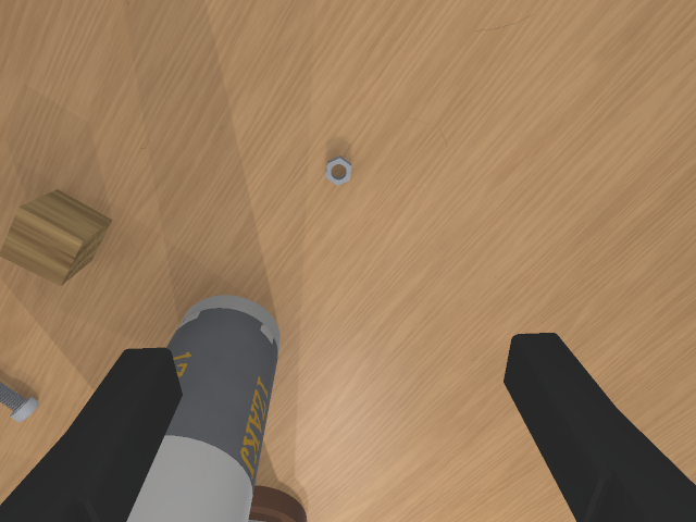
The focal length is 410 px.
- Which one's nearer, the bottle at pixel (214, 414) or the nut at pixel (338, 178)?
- The bottle.
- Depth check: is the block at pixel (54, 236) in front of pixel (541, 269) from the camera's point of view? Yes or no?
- Yes.
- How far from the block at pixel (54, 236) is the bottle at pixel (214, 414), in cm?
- Roughly 12cm.
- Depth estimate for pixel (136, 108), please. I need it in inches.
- Roughly 8in.
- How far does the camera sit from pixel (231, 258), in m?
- Roughly 0.24m.
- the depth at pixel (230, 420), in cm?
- Roughly 18cm.
